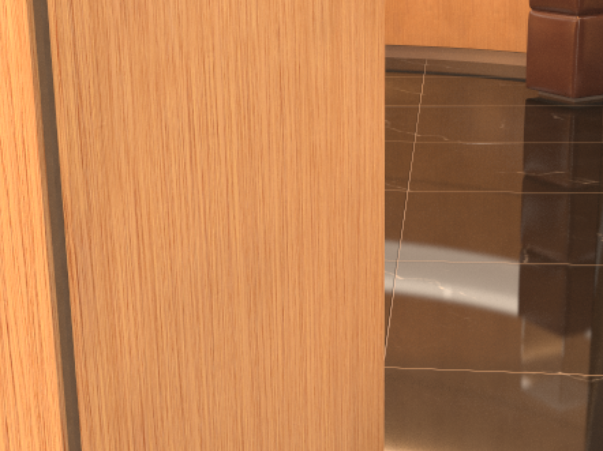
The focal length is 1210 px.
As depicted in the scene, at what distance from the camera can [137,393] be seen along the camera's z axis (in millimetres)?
695

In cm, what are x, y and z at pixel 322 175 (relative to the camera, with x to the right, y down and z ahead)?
(1, -4, 87)

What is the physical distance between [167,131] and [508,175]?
5.12 m

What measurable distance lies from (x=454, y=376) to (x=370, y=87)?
2.65 metres

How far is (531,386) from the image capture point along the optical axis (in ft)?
11.2

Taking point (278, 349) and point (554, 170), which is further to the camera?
point (554, 170)

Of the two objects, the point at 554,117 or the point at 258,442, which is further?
the point at 554,117

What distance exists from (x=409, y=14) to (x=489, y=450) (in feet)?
20.7

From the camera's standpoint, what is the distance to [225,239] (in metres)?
0.76

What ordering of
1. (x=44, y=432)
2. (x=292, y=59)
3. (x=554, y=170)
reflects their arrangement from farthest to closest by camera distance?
(x=554, y=170) > (x=292, y=59) > (x=44, y=432)

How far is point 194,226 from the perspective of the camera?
0.73 metres

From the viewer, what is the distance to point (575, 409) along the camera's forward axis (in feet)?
10.8

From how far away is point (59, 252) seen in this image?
24.6 inches

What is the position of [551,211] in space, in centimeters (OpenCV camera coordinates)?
(104, -6, 510)

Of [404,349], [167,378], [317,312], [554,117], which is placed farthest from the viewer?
[554,117]

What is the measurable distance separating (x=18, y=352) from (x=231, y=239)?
171 millimetres

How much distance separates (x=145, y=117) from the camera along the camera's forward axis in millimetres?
669

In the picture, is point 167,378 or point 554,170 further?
point 554,170

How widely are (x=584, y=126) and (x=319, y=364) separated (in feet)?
19.8

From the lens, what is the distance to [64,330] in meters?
0.64

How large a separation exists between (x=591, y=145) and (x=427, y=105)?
53.0 inches

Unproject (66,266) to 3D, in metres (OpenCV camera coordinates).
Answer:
(-0.12, 0.02, 0.63)

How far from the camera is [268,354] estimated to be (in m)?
0.83
